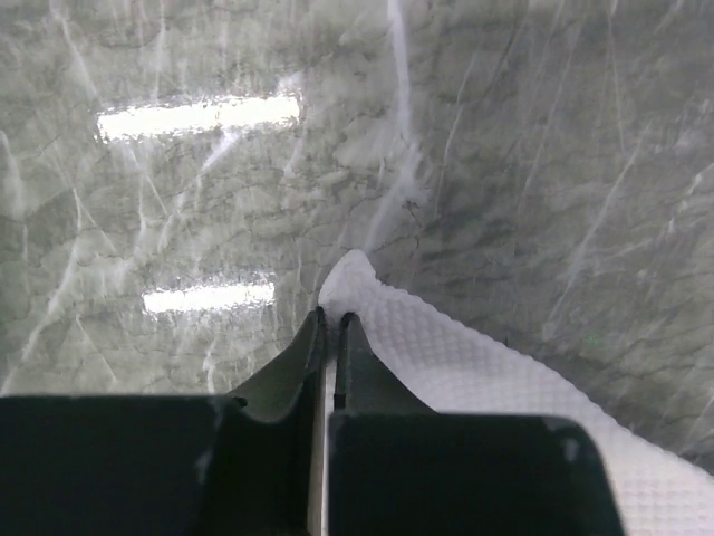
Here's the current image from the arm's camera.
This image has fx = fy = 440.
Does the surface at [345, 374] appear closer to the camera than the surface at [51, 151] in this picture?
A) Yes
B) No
A
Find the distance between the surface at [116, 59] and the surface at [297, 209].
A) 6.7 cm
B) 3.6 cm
A
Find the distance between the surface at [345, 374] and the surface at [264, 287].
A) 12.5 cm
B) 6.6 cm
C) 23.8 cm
B
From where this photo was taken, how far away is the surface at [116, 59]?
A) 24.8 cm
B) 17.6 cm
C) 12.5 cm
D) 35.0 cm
C
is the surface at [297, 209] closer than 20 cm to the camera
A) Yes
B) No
A
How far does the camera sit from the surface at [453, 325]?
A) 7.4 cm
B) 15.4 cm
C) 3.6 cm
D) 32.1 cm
B
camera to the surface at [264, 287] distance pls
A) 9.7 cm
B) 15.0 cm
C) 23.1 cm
B
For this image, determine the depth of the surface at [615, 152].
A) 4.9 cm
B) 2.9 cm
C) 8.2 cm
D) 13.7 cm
D
